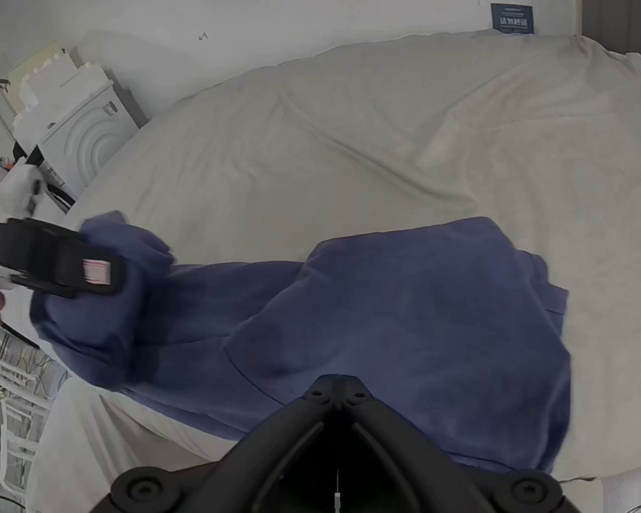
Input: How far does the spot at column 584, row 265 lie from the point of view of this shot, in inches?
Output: Approx. 6.5 inches.
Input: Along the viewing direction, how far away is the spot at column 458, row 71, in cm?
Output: Approx. 43.0 centimetres.
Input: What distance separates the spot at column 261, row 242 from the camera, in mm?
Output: Approx. 303 millimetres.
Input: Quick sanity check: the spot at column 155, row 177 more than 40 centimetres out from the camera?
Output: Yep.
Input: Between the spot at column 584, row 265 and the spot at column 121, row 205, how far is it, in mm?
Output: Approx. 808 millimetres.
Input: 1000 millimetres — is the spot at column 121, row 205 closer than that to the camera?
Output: Yep.
